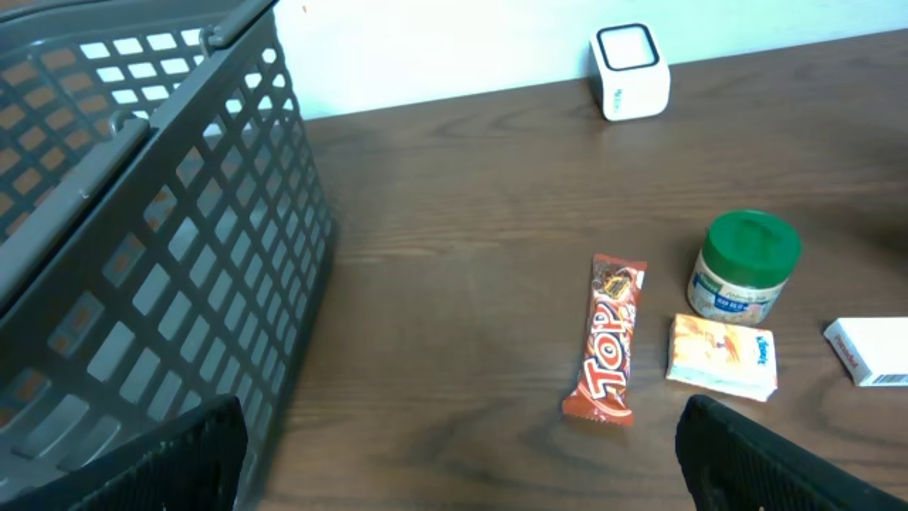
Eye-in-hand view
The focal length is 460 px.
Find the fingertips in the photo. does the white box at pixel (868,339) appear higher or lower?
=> In the photo, the white box at pixel (868,339) appears higher than the fingertips.
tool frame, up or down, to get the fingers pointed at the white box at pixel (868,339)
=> Move the gripper down.
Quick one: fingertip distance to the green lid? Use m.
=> My estimate: 0.354 m.
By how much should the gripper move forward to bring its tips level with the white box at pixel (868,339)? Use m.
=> 0.229 m ahead.
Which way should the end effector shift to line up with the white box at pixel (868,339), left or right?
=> right
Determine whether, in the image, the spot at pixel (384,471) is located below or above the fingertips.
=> In the image, the spot at pixel (384,471) is below the fingertips.
